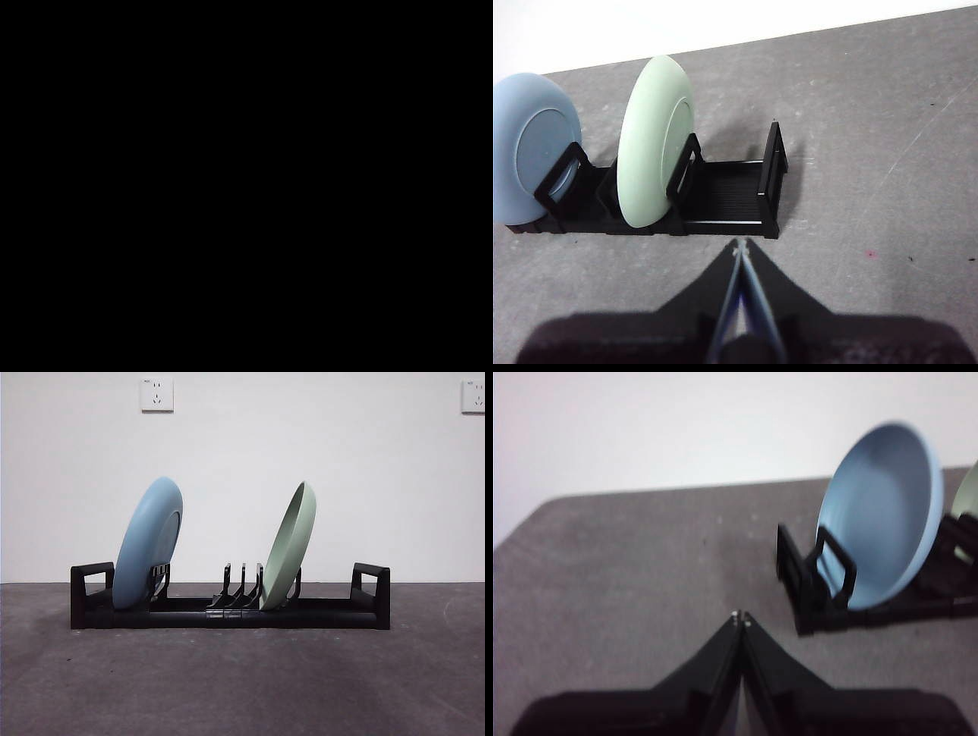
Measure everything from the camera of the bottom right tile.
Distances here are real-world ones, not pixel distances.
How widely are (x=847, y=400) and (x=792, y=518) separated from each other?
314mm

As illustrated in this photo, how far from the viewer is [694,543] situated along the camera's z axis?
0.549 meters

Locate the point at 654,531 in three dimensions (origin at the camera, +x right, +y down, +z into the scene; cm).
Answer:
(-14.7, -3.9, 58.6)

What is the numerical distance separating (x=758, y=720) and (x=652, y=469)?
72.9cm

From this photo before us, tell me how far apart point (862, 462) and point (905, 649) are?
0.216m

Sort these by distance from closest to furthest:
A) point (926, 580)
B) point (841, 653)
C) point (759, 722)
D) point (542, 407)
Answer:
point (759, 722) < point (841, 653) < point (926, 580) < point (542, 407)

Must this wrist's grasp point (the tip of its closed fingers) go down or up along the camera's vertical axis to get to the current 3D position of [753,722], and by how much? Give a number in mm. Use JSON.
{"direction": "down", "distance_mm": 22}

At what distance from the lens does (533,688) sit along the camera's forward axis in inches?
12.63

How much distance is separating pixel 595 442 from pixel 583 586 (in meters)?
0.388

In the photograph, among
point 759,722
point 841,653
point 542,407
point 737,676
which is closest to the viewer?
point 759,722

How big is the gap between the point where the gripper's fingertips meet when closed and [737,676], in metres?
0.024

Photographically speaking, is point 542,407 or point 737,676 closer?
point 737,676

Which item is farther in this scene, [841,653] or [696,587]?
[696,587]

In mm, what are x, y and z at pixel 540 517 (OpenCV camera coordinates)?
(-379, -69, 656)

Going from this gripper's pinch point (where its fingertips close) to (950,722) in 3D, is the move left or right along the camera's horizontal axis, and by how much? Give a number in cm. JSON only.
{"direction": "right", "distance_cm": 3.2}

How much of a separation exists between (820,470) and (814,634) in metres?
0.523

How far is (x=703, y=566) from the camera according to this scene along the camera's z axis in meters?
0.490

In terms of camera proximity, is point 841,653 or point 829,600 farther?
point 829,600

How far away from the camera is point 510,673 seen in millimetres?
335

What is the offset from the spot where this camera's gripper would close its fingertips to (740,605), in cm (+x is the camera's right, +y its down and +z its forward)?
(-0.1, 3.5, 27.8)

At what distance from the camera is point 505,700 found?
0.310 metres

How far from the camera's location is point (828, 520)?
447mm

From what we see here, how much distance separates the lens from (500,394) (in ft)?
2.156

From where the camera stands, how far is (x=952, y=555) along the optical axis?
43.1 centimetres

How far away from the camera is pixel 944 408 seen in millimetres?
754

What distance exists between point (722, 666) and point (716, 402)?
0.701 m

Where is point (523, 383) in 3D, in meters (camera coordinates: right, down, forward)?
(-0.414, -0.325, 0.653)
